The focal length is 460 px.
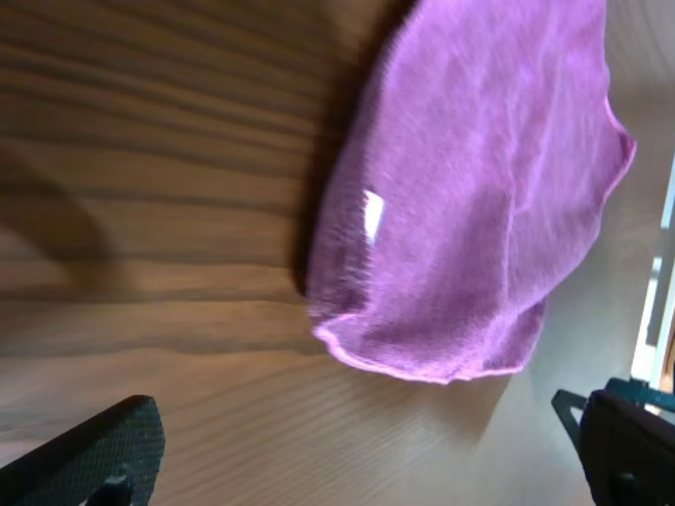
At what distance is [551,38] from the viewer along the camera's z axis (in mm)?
275

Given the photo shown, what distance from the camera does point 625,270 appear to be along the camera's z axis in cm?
57.1

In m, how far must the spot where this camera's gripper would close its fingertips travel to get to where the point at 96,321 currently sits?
0.073

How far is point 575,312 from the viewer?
1.444ft

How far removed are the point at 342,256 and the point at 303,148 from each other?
4.2 cm

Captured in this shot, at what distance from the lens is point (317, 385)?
187mm

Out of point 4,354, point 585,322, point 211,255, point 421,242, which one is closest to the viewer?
point 4,354

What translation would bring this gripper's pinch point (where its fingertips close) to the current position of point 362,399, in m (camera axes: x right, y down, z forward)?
(0.007, 0.034, 0.116)

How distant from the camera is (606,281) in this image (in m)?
0.508

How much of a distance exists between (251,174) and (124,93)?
0.139 ft

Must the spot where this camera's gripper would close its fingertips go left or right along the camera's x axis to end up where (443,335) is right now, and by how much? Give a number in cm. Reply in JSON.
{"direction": "right", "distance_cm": 4.5}

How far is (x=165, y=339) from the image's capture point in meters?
0.136

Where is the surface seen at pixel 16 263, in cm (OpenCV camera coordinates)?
(-7.3, 0.2, 10.6)

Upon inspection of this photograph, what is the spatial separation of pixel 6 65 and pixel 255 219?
0.073m

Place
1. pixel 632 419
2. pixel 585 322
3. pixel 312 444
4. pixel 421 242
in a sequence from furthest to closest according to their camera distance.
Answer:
pixel 585 322 → pixel 421 242 → pixel 312 444 → pixel 632 419

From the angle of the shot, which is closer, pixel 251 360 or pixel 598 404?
pixel 598 404

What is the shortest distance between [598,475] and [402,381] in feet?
0.514

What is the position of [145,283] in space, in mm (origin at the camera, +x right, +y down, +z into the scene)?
(-53, 8, 129)

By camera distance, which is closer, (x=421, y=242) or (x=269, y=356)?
(x=269, y=356)

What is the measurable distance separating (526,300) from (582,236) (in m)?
0.127

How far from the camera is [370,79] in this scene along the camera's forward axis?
174 mm

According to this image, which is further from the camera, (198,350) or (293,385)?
(293,385)

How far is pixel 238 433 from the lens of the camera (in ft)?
0.532

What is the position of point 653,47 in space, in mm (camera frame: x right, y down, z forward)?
(341, -223, 471)

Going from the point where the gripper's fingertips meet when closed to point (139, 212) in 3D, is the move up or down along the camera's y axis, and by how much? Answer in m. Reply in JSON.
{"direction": "up", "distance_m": 0.045}

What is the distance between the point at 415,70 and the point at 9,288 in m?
0.159

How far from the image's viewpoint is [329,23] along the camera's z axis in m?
0.156
